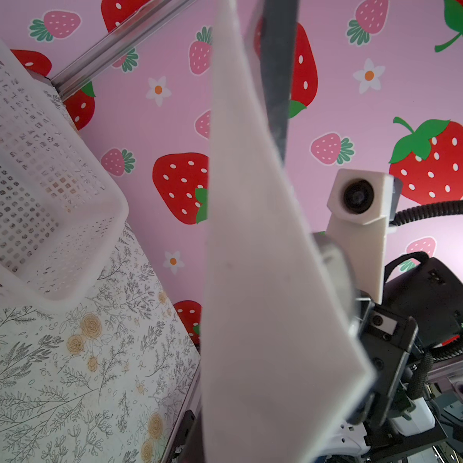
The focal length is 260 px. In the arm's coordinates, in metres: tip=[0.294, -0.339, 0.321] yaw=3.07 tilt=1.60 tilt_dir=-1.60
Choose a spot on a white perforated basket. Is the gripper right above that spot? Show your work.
White perforated basket: at (5, 206)
Spot straight below the gripper: left of the picture
Offset right in the picture ~ -0.150 m (measured in the arm's xy plane; from this camera angle, the point appears right of the landing spot)
Offset up in the picture ~ 0.298 m
Picture right, in the arm's axes = (cos(yaw), sin(yaw)) = (cos(3.07), sin(3.07)) = (-0.997, 0.072)
Picture up, in the arm's axes = (-sin(yaw), cos(yaw)) = (-0.072, -0.997)
Move = offset right * picture right + offset up * picture up = -0.150 * (-0.997, 0.072) + 0.298 * (-0.072, -0.997) = (0.128, -0.308) m
New position = tip + move = (0.294, -0.339) + (0.128, -0.308) = (0.422, -0.647) m
Distance to move = sqrt(0.128**2 + (-0.308)**2) = 0.334 m
Lined up (within 0.02 m)? 0.334 >= 0.02, so no
